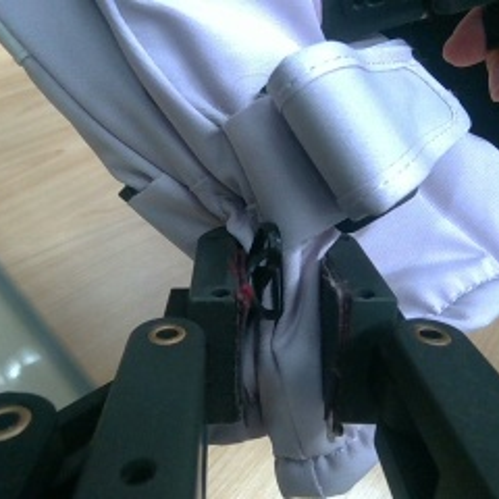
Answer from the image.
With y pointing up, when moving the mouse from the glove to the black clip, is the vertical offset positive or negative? negative
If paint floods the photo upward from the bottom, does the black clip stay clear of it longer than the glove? no
